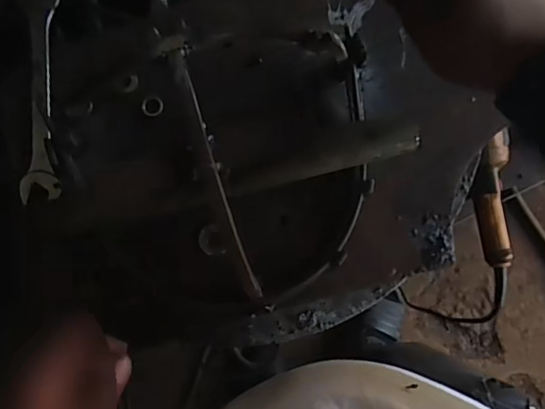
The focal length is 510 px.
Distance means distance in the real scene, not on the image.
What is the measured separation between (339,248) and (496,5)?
197 mm

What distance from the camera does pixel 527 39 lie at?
11.15 inches

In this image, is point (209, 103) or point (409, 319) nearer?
point (209, 103)

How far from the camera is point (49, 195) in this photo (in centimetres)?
43.0

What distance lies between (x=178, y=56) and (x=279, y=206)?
0.163 m

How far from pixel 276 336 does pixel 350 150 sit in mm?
164

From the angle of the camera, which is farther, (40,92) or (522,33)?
(40,92)

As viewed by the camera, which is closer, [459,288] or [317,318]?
[317,318]

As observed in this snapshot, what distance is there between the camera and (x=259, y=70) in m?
0.449

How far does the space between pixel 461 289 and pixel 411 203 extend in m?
0.879

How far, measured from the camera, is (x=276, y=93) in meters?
0.449

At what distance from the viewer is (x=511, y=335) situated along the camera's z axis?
1.202 m

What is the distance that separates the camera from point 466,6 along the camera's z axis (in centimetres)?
28.7

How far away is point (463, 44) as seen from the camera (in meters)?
0.295

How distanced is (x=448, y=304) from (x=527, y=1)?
102.5 centimetres

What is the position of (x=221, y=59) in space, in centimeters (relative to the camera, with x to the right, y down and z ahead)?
(-4.4, -12.6, 44.6)

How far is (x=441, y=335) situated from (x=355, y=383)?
982 mm

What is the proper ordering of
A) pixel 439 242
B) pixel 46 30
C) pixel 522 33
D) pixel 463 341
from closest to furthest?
pixel 522 33 → pixel 439 242 → pixel 46 30 → pixel 463 341

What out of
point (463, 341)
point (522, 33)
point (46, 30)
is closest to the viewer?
point (522, 33)

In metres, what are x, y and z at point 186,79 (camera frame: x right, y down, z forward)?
(-0.055, -0.080, 0.325)

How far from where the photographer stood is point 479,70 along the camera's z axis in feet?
0.968

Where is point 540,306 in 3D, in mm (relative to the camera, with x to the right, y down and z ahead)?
(599, 229, 1205)

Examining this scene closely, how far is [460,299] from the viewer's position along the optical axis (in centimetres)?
121.3
